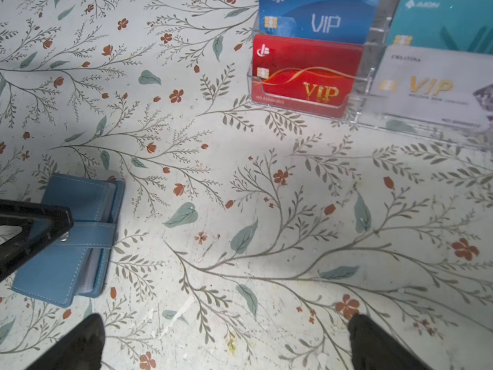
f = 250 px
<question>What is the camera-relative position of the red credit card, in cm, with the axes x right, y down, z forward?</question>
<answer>(6.5, -9.0, 20.7)</answer>
